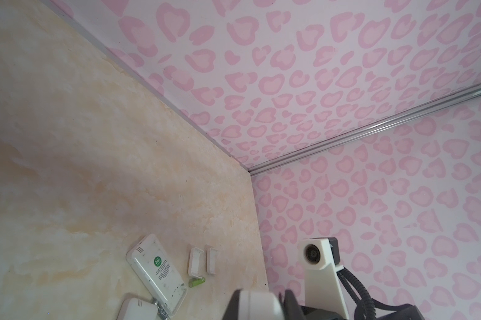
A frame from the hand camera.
- Which side of the frame should the arm head for if it wants to avoid the stickered remote: right or left?
(A) right (B) left
- (A) right
- Which side of the frame, right or left, holds the stickered remote?
(A) left (B) right
- (A) left
